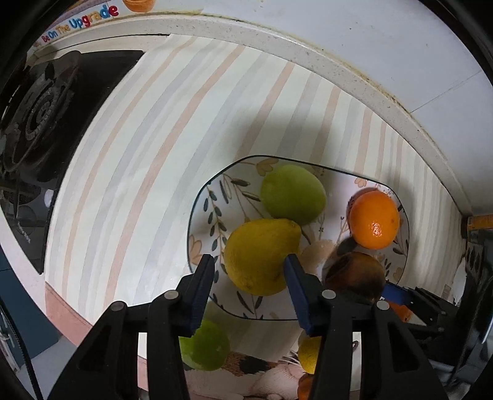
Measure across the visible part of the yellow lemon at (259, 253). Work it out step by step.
Actual size ≈ 6.1 cm
Opposite edges: (245, 293), (273, 218)
Apparent size = √((273 - 245)² + (293 - 218)²) = 80 px
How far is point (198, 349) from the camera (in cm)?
12.7
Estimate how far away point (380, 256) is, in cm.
19.8
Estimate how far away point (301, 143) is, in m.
0.205
